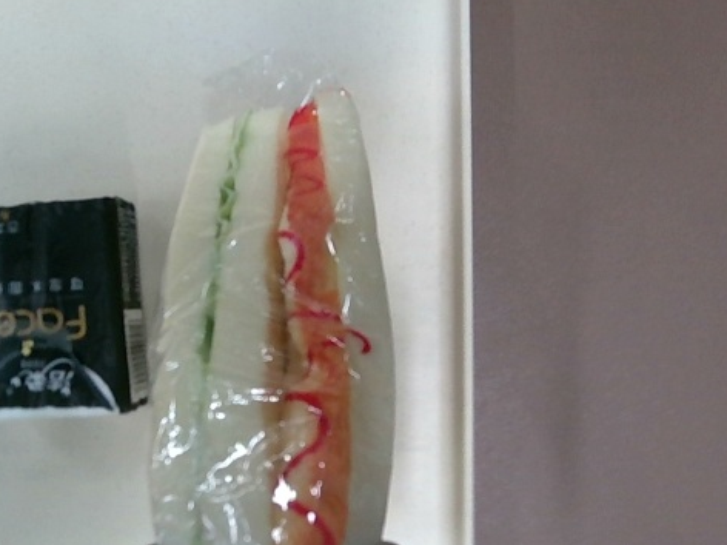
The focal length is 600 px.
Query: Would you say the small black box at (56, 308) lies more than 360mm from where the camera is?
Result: Nope.
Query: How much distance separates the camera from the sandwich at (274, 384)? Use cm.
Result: Approx. 9.9cm.
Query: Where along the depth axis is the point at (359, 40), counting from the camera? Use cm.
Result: Approx. 22.4cm.
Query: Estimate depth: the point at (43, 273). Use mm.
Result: Approx. 187mm.
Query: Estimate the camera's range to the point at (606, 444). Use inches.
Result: Approx. 8.8in.
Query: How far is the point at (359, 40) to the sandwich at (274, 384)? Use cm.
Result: Approx. 16.3cm.
